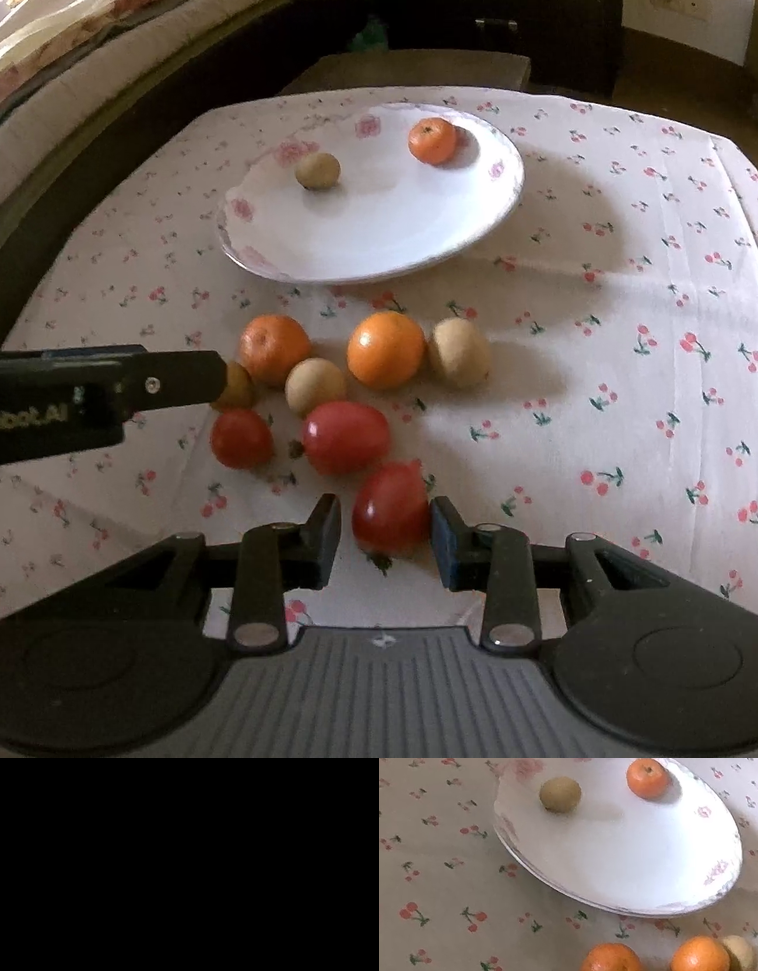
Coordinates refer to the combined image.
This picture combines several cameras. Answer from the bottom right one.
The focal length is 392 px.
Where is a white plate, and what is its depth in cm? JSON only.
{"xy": [647, 861], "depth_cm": 28.1}
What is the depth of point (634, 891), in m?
0.26
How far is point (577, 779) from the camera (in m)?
0.31
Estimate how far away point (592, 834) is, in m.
0.28
